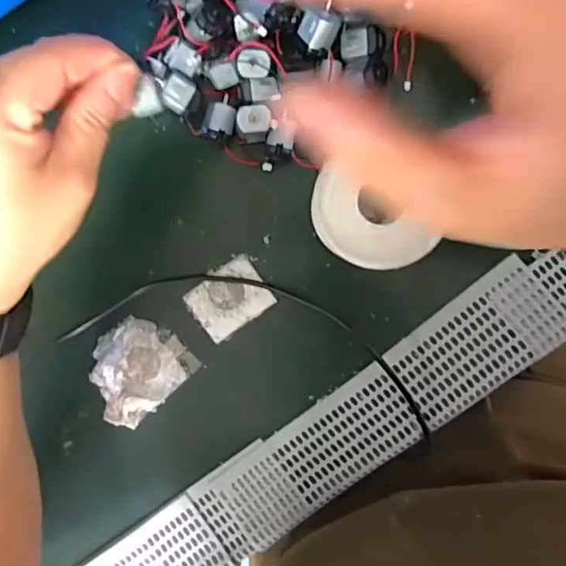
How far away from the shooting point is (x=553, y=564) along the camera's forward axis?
0.739ft

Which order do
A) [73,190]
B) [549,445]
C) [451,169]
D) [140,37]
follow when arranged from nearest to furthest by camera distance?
[451,169] < [73,190] < [140,37] < [549,445]

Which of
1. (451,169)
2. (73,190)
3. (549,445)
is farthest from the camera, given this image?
(549,445)

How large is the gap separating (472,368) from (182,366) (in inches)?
6.71

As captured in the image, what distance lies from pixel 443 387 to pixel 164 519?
187mm

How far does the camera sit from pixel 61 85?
0.641 feet

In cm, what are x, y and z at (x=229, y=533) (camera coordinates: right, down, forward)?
(-3.4, 15.1, 34.8)

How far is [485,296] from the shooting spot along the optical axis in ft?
1.09

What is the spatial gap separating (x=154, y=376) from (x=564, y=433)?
26.9cm

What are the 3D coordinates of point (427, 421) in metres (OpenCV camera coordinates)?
(0.081, 0.078, 0.335)

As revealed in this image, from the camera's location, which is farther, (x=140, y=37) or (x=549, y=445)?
(x=549, y=445)

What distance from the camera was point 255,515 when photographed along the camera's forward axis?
346mm

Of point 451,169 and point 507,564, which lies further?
point 507,564

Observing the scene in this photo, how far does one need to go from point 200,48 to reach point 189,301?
149 mm

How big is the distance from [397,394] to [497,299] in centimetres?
7.9

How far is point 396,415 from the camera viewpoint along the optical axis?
338 mm

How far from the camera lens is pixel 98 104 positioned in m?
0.21

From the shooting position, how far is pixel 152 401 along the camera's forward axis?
1.128ft

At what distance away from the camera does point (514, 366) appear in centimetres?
33.0

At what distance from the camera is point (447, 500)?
27.5 centimetres

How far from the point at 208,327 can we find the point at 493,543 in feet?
0.59

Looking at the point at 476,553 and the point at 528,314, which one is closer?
the point at 476,553

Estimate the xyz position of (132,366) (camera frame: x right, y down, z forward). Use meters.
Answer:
(-0.094, 0.051, 0.340)
